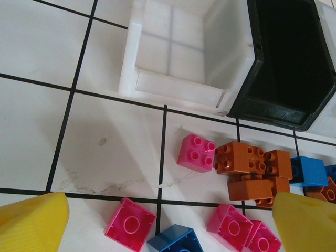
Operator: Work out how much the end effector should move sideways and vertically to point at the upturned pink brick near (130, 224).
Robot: Left: 3.2cm / down: 7.5cm.
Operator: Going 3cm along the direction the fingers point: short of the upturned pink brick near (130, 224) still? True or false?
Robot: True.
